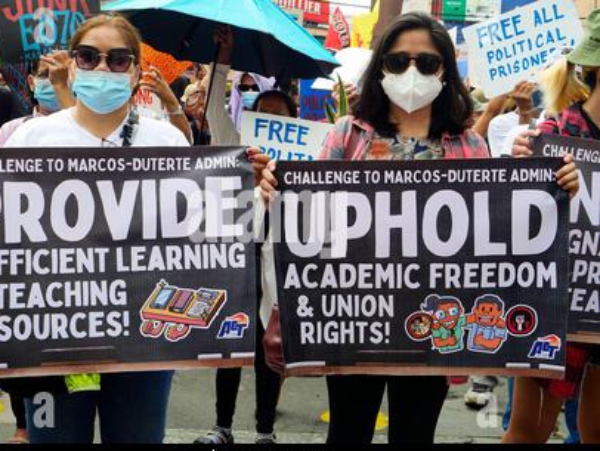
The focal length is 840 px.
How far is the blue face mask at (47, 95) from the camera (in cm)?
432.0
